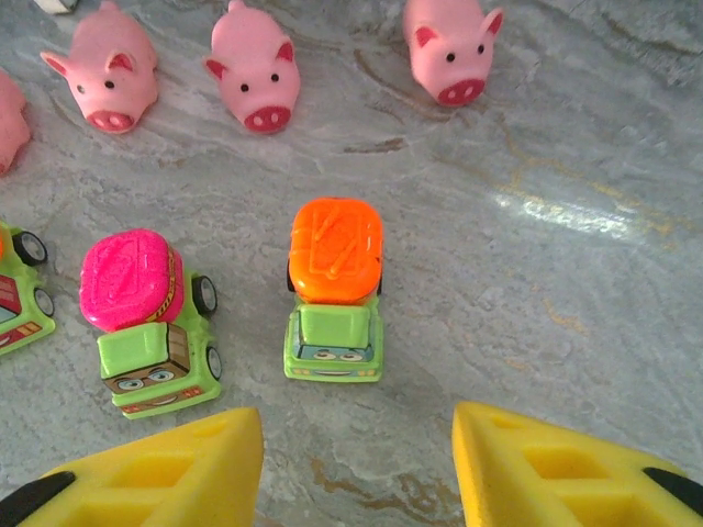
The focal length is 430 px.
Moving a pointer rightward across the image, is the toy truck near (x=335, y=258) reached after the pink pig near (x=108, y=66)? Answer: yes
If a person has spotted the toy truck, is looking leftward in the picture the right advice for finding the pink pig? Answer: yes
If this photo were turned upside down, which would then appear lower in it: the toy truck or the pink pig? Answer: the pink pig
